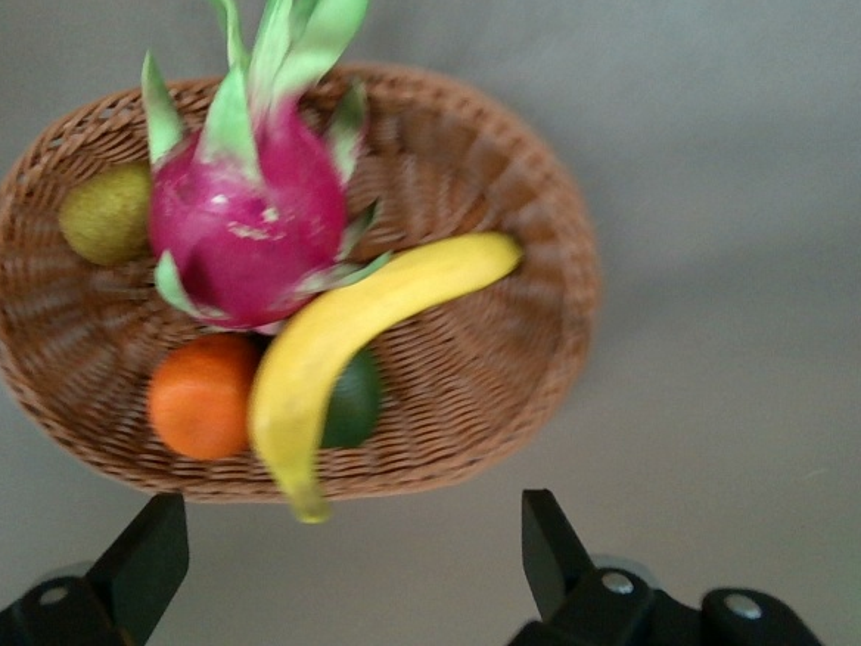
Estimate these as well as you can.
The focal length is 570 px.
is the dragon fruit at (249, 210) within 300 mm of the gripper fingertips, measured straight-line?
=> Yes
The dragon fruit at (249, 210) stays where it is. Does the banana need to move up or down in the image to get there?
=> up
What direction should the gripper shift laterally to get farther from the banana?
=> right
